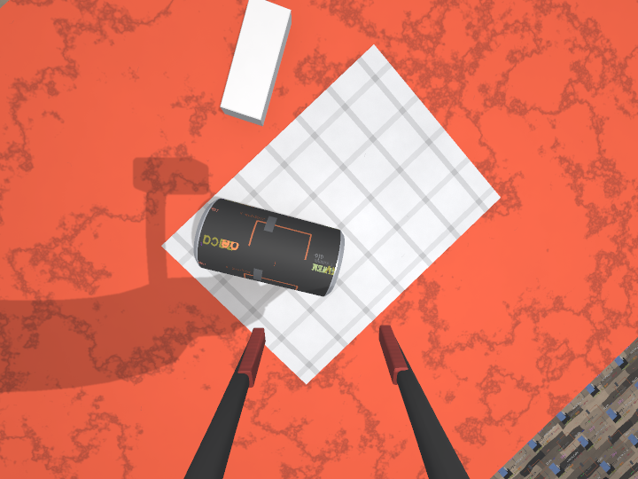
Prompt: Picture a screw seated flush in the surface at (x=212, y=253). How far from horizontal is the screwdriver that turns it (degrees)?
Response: 68

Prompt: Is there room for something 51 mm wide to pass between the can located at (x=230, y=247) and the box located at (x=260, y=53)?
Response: Yep

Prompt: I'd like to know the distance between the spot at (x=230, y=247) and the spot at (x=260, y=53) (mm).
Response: 191

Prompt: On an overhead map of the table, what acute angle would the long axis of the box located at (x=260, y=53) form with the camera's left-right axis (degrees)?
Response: 74

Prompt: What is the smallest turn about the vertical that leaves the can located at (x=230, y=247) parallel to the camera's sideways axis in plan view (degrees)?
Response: 15

